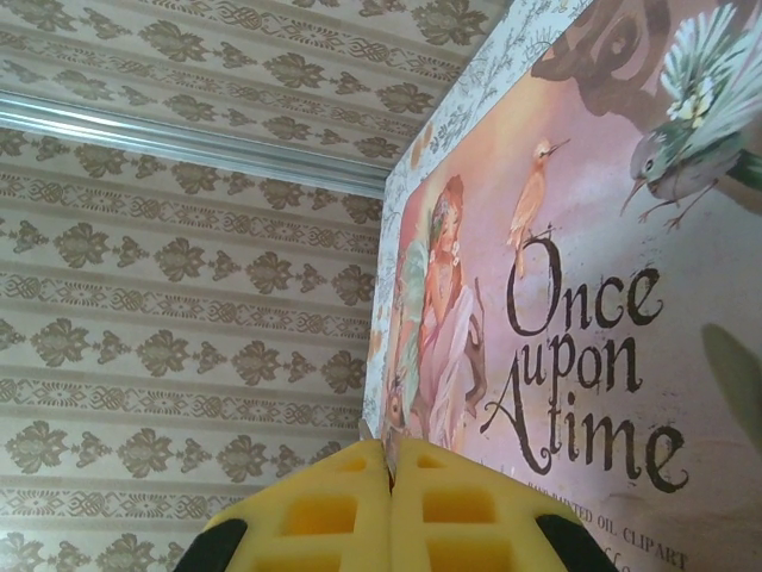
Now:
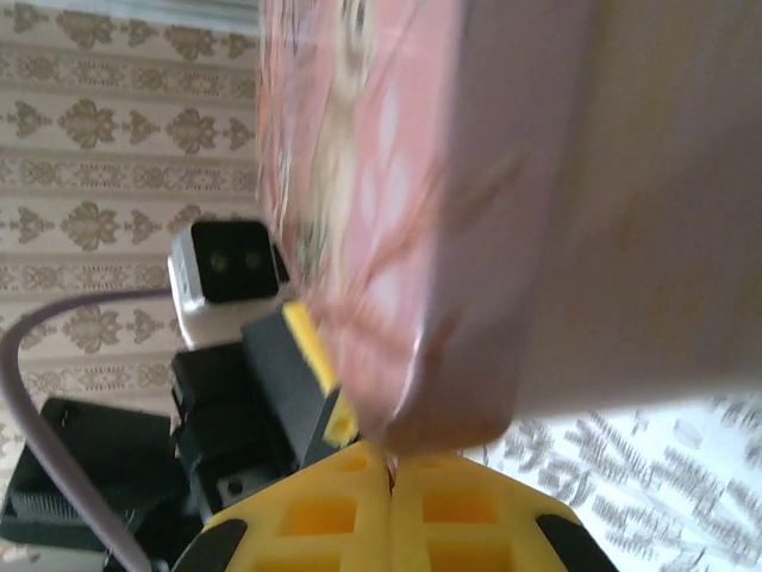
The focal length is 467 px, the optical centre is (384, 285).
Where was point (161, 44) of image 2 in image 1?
[255, 194]
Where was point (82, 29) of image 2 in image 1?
[191, 178]
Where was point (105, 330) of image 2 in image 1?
[156, 456]
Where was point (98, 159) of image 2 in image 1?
[181, 291]
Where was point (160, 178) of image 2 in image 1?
[233, 313]
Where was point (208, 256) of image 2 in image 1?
hidden
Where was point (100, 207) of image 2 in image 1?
[175, 336]
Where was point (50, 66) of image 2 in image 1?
[158, 207]
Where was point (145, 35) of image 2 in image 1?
[243, 185]
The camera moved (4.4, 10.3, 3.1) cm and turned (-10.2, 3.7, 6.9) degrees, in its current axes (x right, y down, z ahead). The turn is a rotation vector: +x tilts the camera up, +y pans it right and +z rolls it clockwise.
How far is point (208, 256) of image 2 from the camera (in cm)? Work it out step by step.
Same point in image 1: hidden, so can't triangulate
Depth by eye ≈ 21.1 cm
